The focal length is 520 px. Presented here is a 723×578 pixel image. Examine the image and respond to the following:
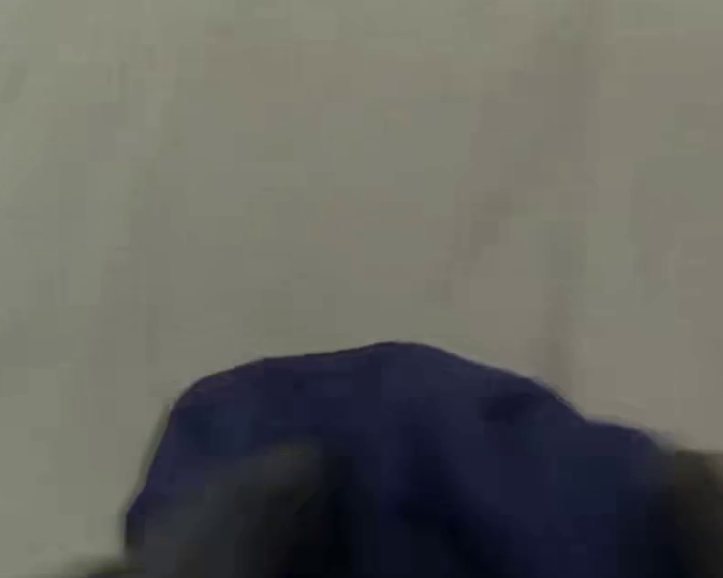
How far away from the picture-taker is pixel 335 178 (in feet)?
0.492

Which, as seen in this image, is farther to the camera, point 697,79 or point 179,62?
point 179,62

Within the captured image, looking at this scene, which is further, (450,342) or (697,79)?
(697,79)

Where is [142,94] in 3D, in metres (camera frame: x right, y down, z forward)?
(-0.091, -0.074, 0.192)

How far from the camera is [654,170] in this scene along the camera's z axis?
0.130 metres

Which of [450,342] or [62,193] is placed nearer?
[450,342]

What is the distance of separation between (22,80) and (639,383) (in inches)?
11.81

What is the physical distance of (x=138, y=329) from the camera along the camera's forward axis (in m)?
0.140

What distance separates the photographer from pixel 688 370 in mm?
105

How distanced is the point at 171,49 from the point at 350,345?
0.161 meters

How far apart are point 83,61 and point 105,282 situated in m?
0.137

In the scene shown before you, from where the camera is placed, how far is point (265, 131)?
165 mm

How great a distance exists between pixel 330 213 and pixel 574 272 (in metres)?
0.068

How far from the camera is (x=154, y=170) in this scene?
168 mm

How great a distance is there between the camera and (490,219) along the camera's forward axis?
0.134 metres

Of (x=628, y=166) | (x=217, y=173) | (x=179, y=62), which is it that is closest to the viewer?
(x=628, y=166)

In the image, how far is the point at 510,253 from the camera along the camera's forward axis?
128mm

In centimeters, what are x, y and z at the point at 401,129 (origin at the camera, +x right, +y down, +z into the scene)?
(1.2, -4.9, 15.4)

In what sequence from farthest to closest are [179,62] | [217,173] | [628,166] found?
[179,62], [217,173], [628,166]

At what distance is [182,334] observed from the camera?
0.137 metres

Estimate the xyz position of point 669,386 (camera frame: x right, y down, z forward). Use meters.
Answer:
(0.069, 0.024, 0.104)

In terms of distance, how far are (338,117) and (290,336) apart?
7.4 cm

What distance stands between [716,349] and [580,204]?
5.3 cm
